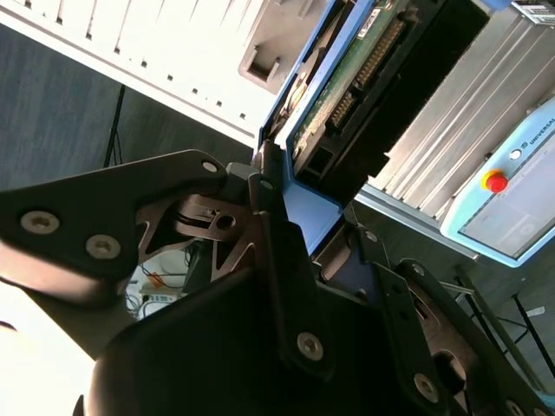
<question>Out of point x=408, y=344 and the disk seen at x=347, y=78, which one is the farther away?</question>
<answer>The disk seen at x=347, y=78</answer>
<question>Does point x=348, y=93 lie beyond 0.2 m of the camera? Return a boolean.</question>
<answer>False</answer>
<question>i need the depth for point x=362, y=266</question>
<answer>0.109 m</answer>
<question>What depth would a depth sensor at the camera report for point x=424, y=397?</question>
<answer>0.069 m</answer>
<question>From the camera, how far is point x=317, y=348?</question>
<answer>0.067 m</answer>
